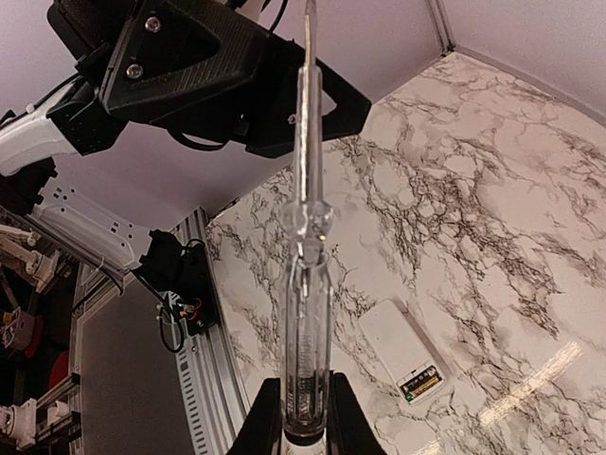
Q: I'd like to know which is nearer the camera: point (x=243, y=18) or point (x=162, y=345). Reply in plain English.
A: Point (x=243, y=18), it seems.
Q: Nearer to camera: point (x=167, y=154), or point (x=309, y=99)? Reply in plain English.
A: Point (x=309, y=99) is closest.
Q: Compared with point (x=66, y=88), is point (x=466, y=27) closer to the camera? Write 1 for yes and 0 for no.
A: 0
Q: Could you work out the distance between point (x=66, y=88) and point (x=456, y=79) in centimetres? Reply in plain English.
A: approx 65.6 centimetres
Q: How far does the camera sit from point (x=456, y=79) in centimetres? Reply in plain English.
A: 56.4 centimetres, roughly.
